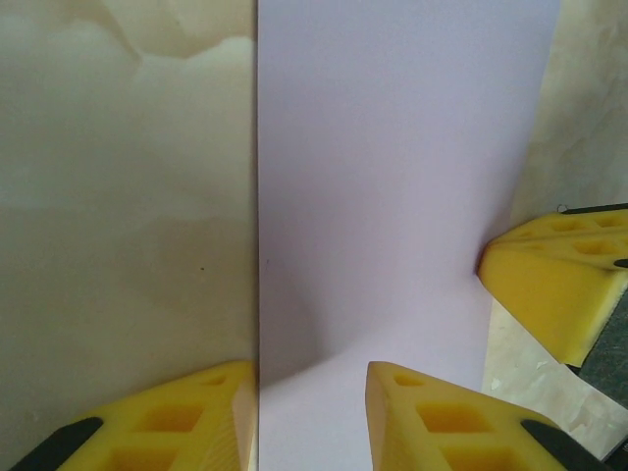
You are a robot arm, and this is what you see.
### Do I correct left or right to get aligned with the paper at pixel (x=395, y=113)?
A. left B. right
B.

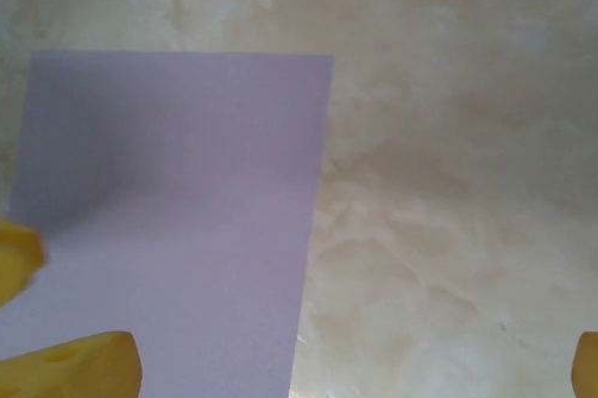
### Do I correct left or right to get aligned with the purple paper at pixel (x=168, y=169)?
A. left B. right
A.

